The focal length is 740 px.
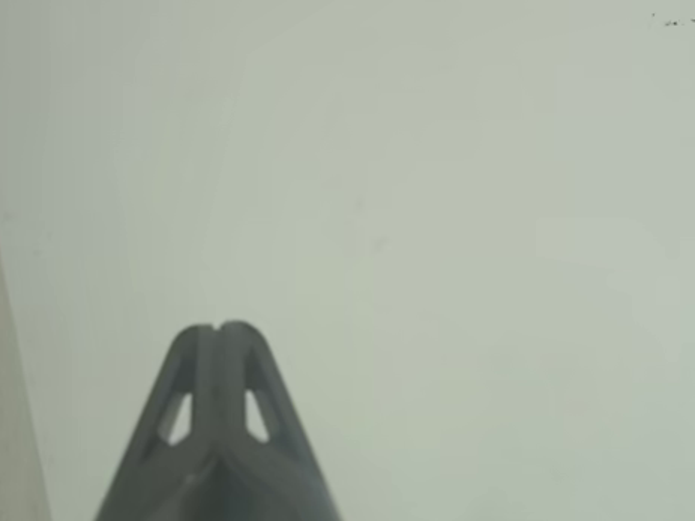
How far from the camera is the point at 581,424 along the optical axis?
870 mm

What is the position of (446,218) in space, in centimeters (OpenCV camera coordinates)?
(8.9, -3.9, 69.5)

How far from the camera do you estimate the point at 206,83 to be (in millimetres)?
593

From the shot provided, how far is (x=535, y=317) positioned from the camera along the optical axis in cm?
77.3

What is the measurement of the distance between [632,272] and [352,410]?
1.041 ft

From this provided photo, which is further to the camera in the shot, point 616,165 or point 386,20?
point 616,165

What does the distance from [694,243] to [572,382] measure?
19.0cm

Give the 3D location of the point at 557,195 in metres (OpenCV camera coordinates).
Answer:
(0.187, -0.058, 0.698)

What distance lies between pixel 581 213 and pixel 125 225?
0.420 m

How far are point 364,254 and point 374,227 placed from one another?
0.031m

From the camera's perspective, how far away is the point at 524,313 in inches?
30.30

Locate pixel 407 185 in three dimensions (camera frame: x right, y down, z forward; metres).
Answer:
(0.051, -0.067, 0.671)

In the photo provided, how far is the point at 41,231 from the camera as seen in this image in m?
0.645

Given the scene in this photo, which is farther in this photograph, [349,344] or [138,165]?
[349,344]

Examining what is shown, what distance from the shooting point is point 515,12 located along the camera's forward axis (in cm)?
60.1

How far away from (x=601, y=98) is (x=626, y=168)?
0.077 metres

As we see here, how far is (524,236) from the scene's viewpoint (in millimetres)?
718

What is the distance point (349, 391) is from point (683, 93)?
42.0cm

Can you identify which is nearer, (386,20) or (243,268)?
(386,20)

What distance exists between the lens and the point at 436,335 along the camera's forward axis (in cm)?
77.1

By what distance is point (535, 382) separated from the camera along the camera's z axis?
2.703 feet
